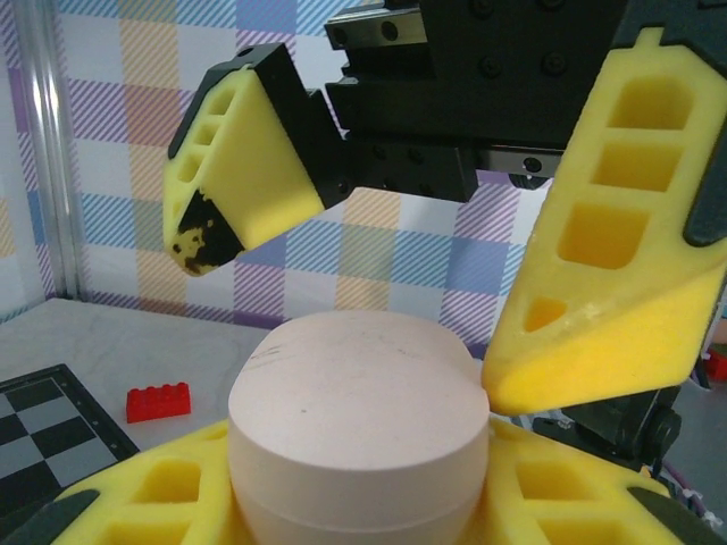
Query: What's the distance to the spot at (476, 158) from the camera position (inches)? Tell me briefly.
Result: Roughly 5.9 inches from the viewpoint.
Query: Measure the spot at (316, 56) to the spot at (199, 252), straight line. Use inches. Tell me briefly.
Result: My estimate is 23.1 inches.
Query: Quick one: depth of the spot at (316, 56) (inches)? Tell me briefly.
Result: Approximately 25.0 inches.
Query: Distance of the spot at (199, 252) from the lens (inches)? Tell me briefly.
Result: Roughly 5.2 inches.
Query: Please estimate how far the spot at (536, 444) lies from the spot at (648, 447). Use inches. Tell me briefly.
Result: They're about 14.5 inches apart.
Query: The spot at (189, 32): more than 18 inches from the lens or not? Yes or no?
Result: Yes.
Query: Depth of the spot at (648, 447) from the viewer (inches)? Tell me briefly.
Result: Looks like 14.0 inches.
